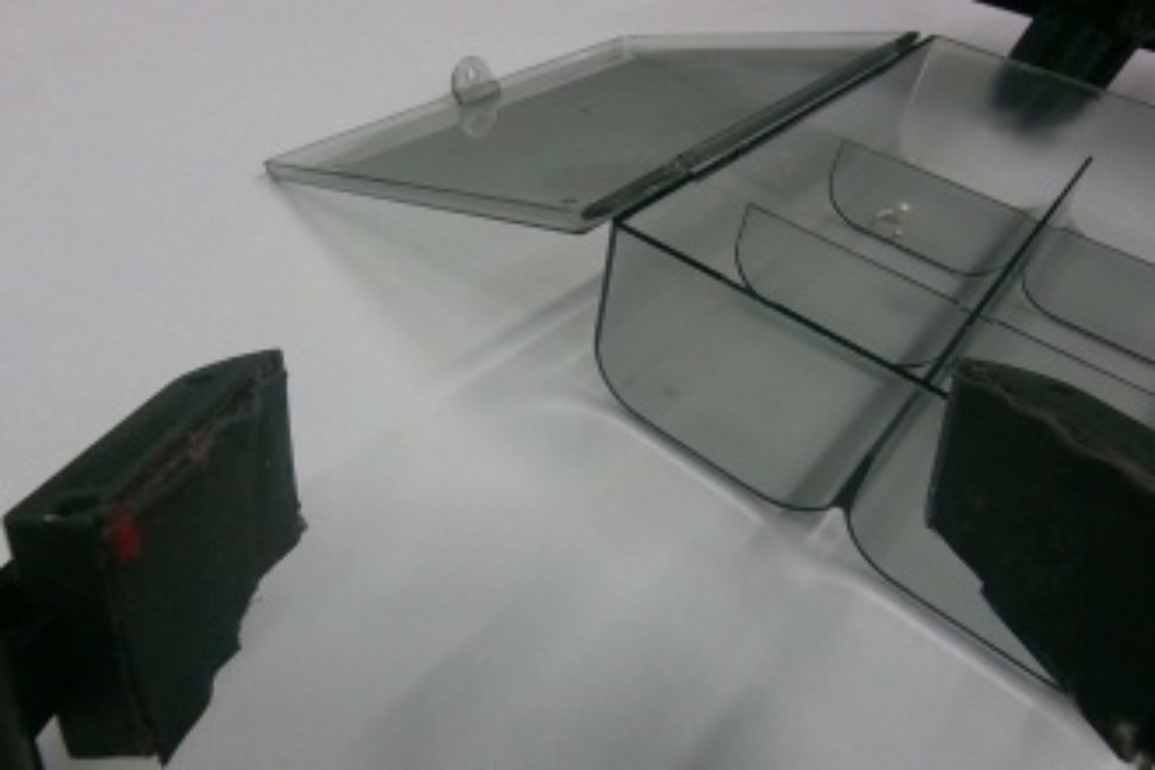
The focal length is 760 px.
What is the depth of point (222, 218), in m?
0.212
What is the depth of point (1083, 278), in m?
0.229
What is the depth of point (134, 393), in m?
0.162
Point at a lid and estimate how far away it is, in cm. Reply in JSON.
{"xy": [544, 148], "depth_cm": 25.8}
